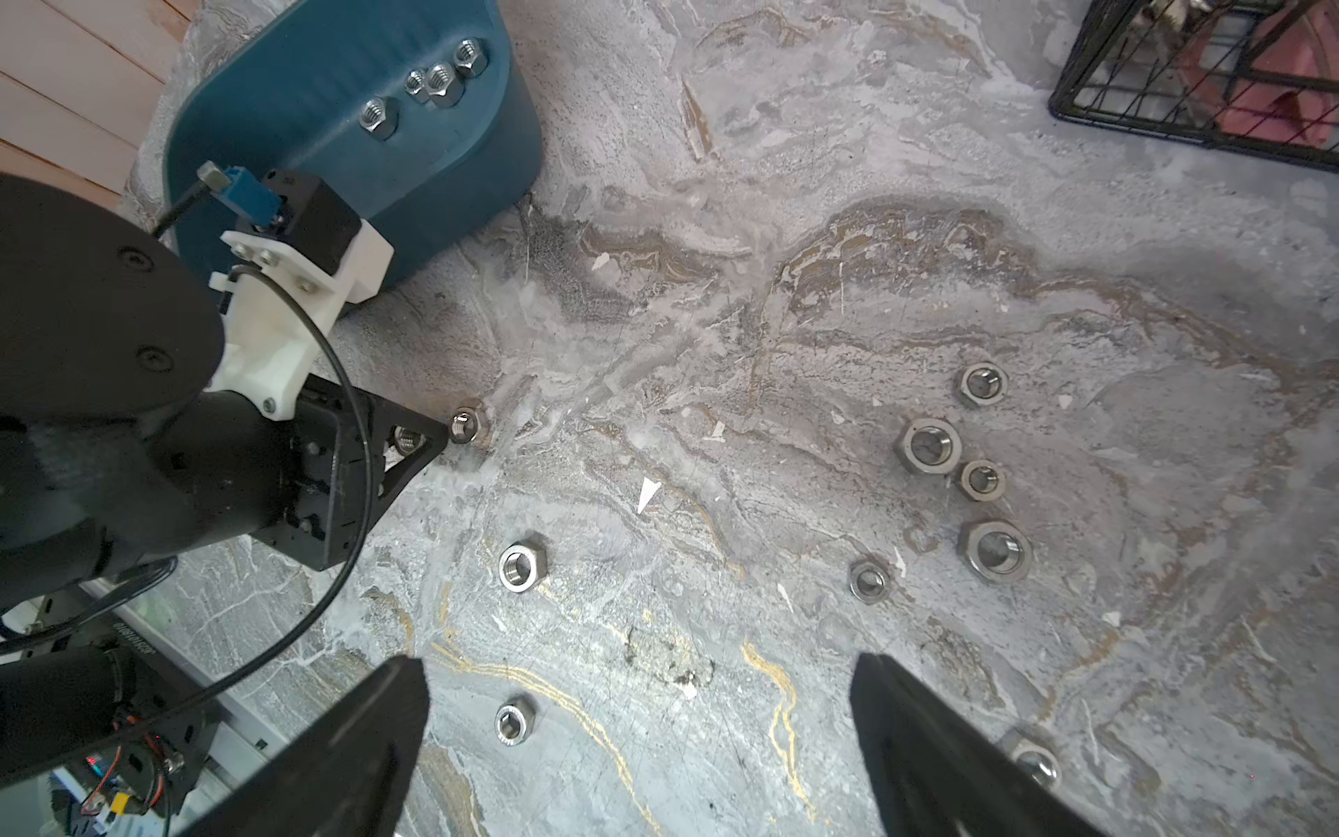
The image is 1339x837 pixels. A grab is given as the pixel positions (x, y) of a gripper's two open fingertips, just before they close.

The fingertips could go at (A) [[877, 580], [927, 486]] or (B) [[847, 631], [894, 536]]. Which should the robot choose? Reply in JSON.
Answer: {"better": "B", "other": "finger_hits_object"}

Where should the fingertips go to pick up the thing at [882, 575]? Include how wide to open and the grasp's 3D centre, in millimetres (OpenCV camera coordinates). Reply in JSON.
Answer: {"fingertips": [[839, 614], [899, 551]], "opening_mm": 40, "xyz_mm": [107, 75, 221]}

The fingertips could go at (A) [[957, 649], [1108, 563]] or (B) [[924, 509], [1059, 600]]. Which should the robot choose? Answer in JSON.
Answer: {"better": "B", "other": "misses"}

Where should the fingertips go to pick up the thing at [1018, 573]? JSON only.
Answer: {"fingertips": [[976, 602], [997, 493]]}

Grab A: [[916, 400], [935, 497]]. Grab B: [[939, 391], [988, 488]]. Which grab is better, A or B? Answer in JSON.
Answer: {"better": "A", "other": "slips"}

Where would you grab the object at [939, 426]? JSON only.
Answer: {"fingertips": [[908, 400], [943, 499]]}

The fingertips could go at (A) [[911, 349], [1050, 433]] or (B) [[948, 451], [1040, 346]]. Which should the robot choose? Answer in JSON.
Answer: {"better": "A", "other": "blocked"}

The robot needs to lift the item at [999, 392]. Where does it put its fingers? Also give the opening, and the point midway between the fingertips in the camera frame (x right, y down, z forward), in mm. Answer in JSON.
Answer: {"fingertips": [[954, 348], [1003, 427]], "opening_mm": 40, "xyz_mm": [158, -12, 219]}

